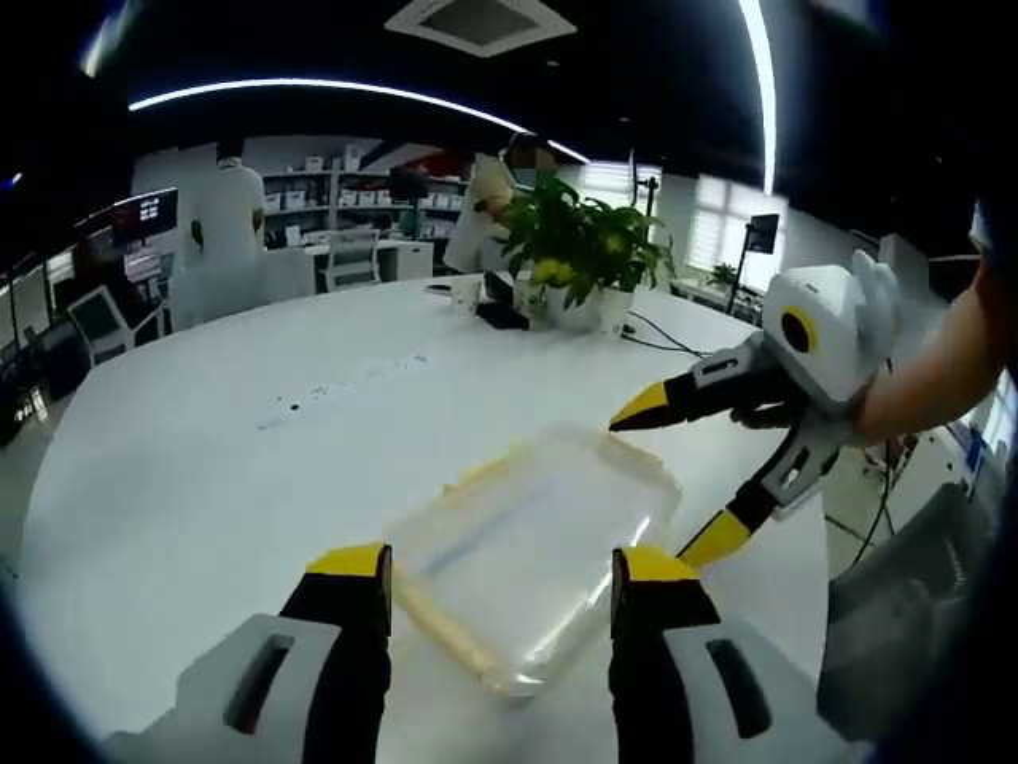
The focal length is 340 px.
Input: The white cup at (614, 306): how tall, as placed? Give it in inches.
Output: 3.9 inches
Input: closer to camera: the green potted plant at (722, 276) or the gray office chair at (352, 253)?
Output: The gray office chair
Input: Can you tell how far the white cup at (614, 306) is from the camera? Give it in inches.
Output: 25.1 inches
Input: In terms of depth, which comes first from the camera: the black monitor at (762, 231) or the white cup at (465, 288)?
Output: The white cup
